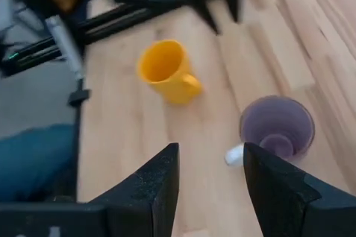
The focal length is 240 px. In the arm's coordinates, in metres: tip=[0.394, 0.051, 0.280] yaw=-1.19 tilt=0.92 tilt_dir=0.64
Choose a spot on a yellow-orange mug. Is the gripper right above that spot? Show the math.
Yellow-orange mug: pixel (166, 68)
Going straight down, the gripper lands at: (261, 217)
Gap right in the picture ≈ -0.141 m
Gap up in the picture ≈ 0.267 m
Picture right, in the arm's axes = (cos(yaw), sin(yaw)) = (cos(-1.19), sin(-1.19)) = (0.372, -0.928)
Picture up, in the arm's axes = (-sin(yaw), cos(yaw)) = (0.928, 0.372)
Move = gap right × picture right + gap up × picture up = -0.141 × (0.372, -0.928) + 0.267 × (0.928, 0.372) = (0.195, 0.230) m
New position = tip + move = (0.394, 0.051) + (0.195, 0.230) = (0.589, 0.281) m
Length of the move = √(0.195² + 0.230²) = 0.302 m
Lined up (within 0.02 m)? 0.302 ≥ 0.02, so no
